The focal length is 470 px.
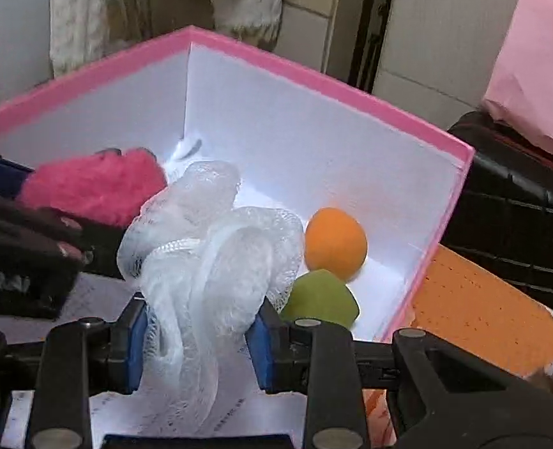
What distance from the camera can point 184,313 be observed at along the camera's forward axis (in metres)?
0.120

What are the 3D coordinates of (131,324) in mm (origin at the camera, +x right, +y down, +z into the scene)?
(-34, 24, 109)

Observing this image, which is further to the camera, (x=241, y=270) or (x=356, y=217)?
(x=356, y=217)

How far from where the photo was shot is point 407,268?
0.312 m

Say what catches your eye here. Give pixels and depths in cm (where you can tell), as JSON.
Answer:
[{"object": "white mesh bath pouf", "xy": [211, 259]}, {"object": "black ribbed suitcase", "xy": [523, 227], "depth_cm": 74.5}, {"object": "smooth orange egg-shaped sponge", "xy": [335, 243], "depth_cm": 29.7}]

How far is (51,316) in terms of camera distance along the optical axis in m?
0.109

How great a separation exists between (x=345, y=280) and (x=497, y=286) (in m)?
0.132

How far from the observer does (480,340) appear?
11.71 inches

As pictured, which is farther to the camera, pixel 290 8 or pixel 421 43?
pixel 290 8

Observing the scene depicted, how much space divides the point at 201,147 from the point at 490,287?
0.248 meters

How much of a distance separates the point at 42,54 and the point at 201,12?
55.5 centimetres

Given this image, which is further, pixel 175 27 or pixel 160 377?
pixel 175 27

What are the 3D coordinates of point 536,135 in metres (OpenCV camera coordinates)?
(0.461, -0.144, 0.735)

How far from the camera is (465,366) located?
85mm

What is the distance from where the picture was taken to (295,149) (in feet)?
1.038

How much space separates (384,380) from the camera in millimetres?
93

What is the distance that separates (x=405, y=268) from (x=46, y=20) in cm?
142.2

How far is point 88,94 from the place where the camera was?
25.2 cm
